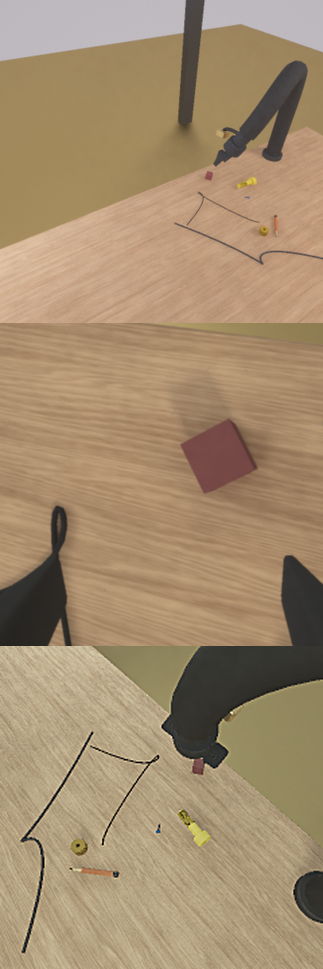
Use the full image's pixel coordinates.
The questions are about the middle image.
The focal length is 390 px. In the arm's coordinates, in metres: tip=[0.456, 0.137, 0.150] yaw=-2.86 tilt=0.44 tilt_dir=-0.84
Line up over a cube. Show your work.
Cube: pixel (218, 456)
Going straight down, the gripper lands at: (228, 523)
Error right in the image ≈ 0.000 m
Error up in the image ≈ 0.034 m
Image right, in the arm's axes = (cos(yaw), sin(yaw)) = (cos(-2.86), sin(-2.86)) = (-0.961, -0.278)
Image up, in the arm's axes = (-sin(yaw), cos(yaw)) = (0.278, -0.961)
Move = error right × image right + error up × image up = 0.000 × (-0.961, -0.278) + 0.034 × (0.278, -0.961) = (0.009, -0.033) m
Target = tip + move = (0.456, 0.137) + (0.009, -0.033) = (0.465, 0.104) m
Length of the move = √(0.009² + (-0.033)²) = 0.034 m
Lined up already (within 0.02 m)? 0.034 ≥ 0.02, so no
